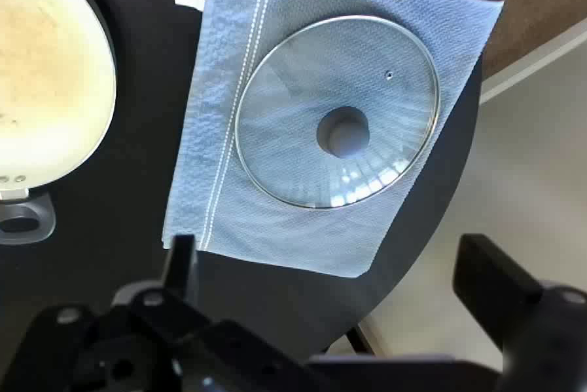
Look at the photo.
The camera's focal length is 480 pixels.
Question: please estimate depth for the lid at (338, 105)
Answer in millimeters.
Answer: 598 millimeters

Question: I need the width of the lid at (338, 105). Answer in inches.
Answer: 10.3 inches

